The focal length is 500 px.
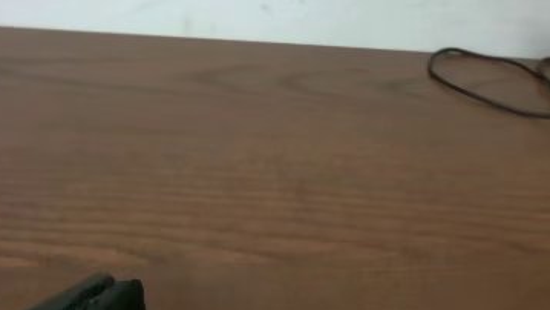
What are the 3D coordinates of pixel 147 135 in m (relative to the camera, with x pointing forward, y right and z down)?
(0.443, -0.104, -0.017)

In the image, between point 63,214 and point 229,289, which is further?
point 63,214

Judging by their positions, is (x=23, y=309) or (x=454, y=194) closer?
(x=23, y=309)

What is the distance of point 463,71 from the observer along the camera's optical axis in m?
0.580

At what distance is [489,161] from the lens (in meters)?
0.426

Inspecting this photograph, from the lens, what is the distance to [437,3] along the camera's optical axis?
58.7 cm

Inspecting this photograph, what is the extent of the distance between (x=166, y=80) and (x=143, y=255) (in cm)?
23.8

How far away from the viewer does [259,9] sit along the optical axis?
59.6 cm

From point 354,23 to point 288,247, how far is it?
14.10 inches

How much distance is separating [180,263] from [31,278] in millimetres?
82

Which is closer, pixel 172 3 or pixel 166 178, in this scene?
pixel 166 178

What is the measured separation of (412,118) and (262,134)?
0.151 meters

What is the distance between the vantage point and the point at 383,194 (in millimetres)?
386

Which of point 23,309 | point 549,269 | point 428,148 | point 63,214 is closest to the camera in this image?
point 23,309

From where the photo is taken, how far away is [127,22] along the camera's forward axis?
0.608 metres

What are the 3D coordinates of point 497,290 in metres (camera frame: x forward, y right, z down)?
(0.308, 0.144, 0.089)

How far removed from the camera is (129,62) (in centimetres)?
55.3

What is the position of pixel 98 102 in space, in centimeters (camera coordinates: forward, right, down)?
(48.5, -15.7, -4.9)

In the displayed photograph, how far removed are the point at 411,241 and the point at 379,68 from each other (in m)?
0.285

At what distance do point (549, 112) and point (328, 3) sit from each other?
28.6cm

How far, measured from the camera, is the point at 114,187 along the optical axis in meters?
0.385

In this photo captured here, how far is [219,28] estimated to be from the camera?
0.611 metres

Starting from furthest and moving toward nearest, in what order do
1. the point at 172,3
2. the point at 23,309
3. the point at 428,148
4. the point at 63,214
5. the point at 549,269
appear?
the point at 172,3 > the point at 428,148 > the point at 63,214 > the point at 549,269 > the point at 23,309
